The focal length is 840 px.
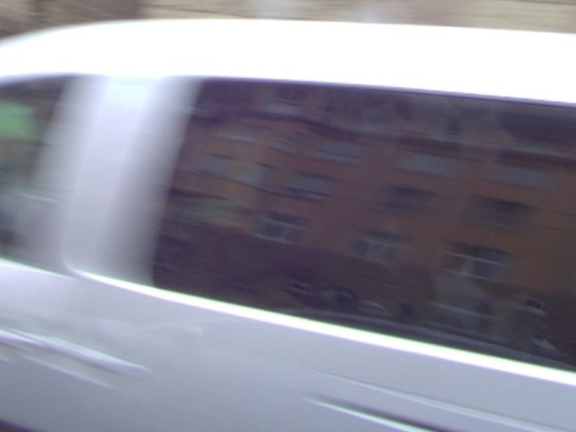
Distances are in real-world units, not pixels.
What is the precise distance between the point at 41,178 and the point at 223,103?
55cm

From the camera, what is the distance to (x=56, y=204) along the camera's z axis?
3963 millimetres

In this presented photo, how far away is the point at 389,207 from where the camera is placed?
189cm

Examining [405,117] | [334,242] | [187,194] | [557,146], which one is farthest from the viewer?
[334,242]

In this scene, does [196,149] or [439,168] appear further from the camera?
[196,149]

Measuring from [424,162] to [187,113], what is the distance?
64 centimetres

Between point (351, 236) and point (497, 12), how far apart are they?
3319 millimetres

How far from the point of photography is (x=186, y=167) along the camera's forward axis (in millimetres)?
2019

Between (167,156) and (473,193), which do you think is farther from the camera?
(167,156)

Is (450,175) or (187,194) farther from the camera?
(187,194)

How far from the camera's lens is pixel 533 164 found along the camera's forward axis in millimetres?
1774

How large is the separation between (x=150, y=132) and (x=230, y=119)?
0.91 ft

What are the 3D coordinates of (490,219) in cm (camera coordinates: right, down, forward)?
(42, 0, 181)

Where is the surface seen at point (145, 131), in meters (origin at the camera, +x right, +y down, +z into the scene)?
(-0.38, -0.22, 2.19)

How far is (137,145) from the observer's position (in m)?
2.15

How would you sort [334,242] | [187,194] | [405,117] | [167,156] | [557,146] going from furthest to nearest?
[334,242], [167,156], [187,194], [405,117], [557,146]

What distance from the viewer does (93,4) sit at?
1115 cm

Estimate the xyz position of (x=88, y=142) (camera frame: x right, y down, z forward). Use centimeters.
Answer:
(-54, -19, 222)

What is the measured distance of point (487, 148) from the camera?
198cm

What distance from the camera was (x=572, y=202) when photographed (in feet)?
5.82

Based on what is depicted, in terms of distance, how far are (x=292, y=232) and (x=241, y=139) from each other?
4.90 feet

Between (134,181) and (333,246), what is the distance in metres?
1.51

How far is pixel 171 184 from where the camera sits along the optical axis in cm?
227
